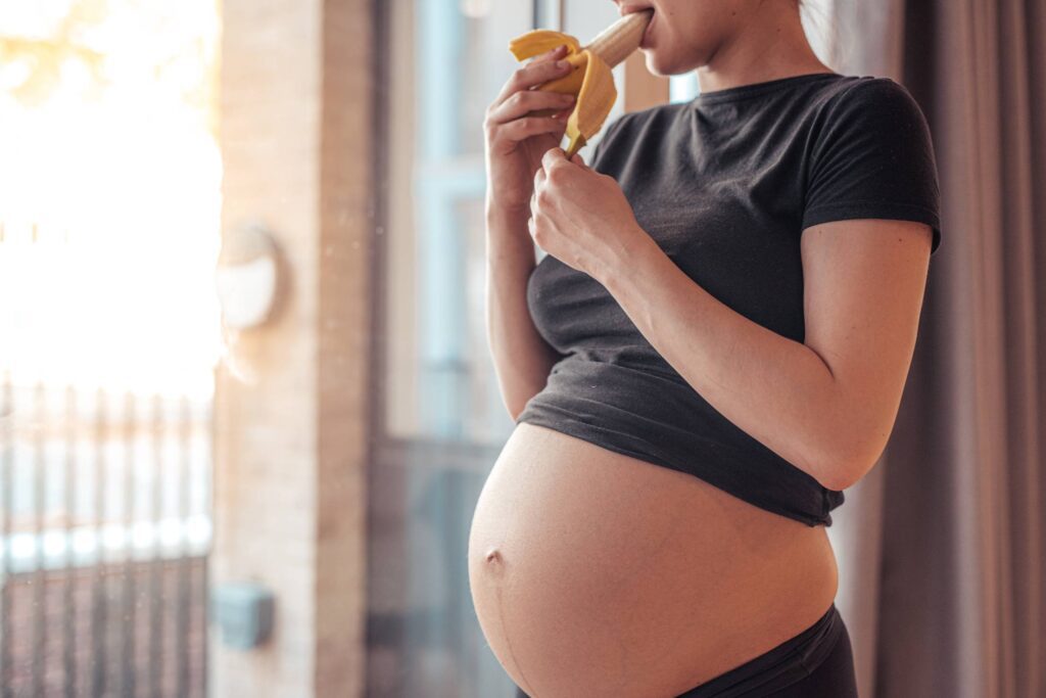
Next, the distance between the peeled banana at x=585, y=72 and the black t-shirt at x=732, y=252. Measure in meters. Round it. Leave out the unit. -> 0.20
